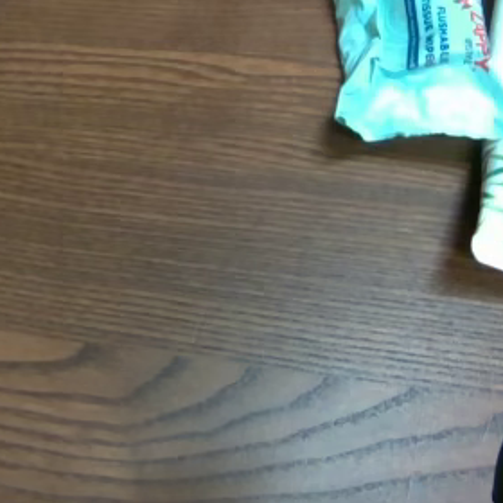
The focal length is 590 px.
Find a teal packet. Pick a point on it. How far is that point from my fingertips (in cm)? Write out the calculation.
Where the fingertips would meet: at (175, 455), depth ≈ 9.5 cm
Teal packet: at (419, 88), depth ≈ 24.9 cm
Ahead = object depth - fingertip depth = 24.9 - 9.5 = 15.4 cm
Right of the fingertips ≈ 10.3 cm
Down from the fingertips ≈ -10.3 cm
Distance = √(ahead² + right² + down²) = √(15.4² + 10.3² + (-10.3)²) = 21.2 cm
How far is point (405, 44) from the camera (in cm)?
26.1
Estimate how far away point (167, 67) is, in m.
0.306
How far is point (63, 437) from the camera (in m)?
0.235
